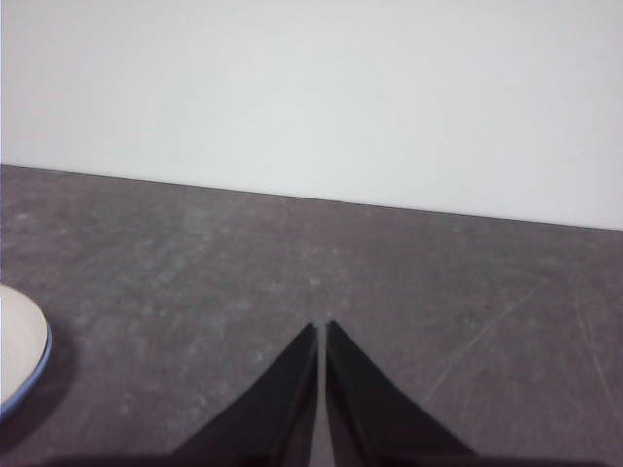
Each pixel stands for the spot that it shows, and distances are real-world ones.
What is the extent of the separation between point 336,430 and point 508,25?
0.66 m

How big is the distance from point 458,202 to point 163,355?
526mm

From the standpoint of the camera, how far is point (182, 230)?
595mm

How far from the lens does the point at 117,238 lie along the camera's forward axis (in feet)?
1.83

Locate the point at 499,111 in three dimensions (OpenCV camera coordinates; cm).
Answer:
(26.9, -18.0, 65.6)

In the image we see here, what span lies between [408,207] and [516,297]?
0.28m

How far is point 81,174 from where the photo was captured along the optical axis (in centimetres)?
77.3

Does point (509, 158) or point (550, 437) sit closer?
point (550, 437)

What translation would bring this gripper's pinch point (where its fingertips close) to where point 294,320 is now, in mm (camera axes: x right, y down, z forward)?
(-25, 56, 302)

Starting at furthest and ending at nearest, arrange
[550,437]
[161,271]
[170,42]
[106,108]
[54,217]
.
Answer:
[106,108] > [170,42] > [54,217] > [161,271] > [550,437]

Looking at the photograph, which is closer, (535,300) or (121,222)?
(535,300)

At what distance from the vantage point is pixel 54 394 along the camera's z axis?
12.60 inches

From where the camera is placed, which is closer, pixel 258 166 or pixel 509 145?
pixel 509 145

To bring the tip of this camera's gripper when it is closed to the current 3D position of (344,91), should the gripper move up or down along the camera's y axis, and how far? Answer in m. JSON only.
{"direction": "up", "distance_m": 0.244}

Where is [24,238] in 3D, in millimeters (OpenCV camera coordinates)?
(-361, 8, 540)

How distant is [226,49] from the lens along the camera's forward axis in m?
0.67

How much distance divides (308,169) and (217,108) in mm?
174

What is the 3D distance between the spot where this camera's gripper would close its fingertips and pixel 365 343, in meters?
0.29

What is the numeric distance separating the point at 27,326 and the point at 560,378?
1.448 ft

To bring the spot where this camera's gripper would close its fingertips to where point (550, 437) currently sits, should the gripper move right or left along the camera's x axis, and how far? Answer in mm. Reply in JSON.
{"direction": "right", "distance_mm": 166}

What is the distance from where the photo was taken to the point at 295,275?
1.661ft

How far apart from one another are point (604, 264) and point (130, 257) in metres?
0.61

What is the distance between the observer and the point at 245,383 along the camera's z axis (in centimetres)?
34.4

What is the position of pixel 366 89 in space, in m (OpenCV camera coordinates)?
(0.071, -0.216, 0.665)

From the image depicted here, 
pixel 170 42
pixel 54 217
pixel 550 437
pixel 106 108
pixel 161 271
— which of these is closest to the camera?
pixel 550 437

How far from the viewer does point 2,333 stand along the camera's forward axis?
352 millimetres

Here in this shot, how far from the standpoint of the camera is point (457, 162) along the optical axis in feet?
2.28
